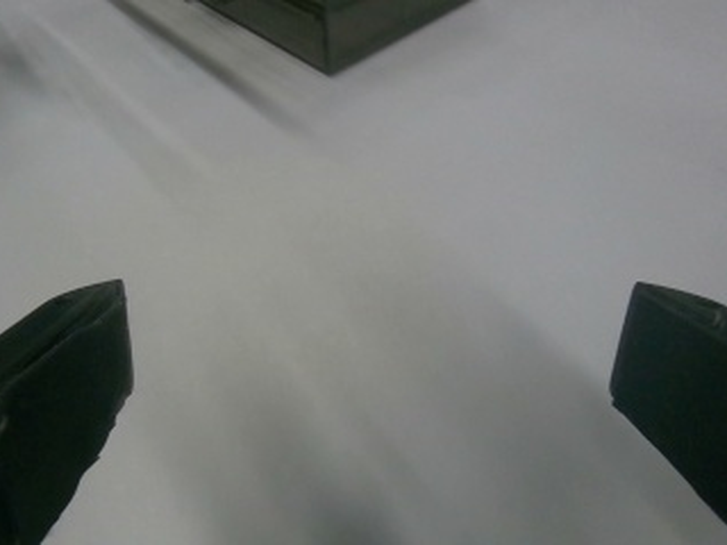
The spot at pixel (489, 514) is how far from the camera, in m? 0.143 metres.
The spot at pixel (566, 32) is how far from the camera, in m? 0.304 metres.
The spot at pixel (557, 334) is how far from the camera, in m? 0.179 metres.
